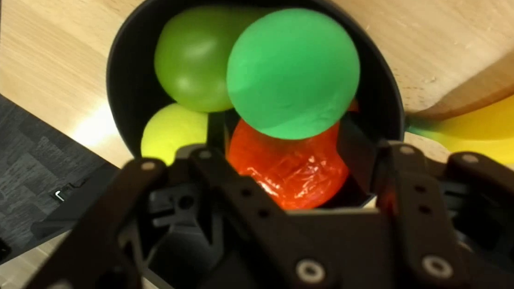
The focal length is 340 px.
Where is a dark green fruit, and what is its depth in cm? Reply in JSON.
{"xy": [194, 62], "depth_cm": 17.3}
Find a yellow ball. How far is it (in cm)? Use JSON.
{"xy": [172, 134], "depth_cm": 19.4}
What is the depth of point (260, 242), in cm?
7.5
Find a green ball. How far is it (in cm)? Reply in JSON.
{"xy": [292, 72], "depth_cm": 14.1}
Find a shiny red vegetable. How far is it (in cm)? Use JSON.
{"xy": [288, 166], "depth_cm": 19.1}
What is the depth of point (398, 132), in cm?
16.4
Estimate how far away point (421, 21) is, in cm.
19.3
